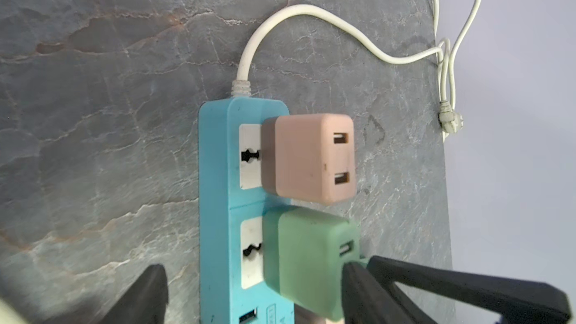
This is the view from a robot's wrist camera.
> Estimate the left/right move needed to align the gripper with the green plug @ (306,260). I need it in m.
About 0.029 m right.
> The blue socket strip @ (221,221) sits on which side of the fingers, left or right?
I'm going with left.
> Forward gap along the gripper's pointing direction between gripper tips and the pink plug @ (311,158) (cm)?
5.0 cm forward.
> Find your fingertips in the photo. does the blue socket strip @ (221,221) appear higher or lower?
In the photo, the blue socket strip @ (221,221) appears higher than the fingertips.
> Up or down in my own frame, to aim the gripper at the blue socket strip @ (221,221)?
Move down.
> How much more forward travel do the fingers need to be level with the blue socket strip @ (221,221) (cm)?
Close to 5.1 cm.
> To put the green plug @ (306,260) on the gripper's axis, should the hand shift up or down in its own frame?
Move the gripper down.
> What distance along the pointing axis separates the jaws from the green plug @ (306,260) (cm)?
3.1 cm ahead.
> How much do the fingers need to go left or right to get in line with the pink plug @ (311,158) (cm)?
Roughly 3.1 cm right.
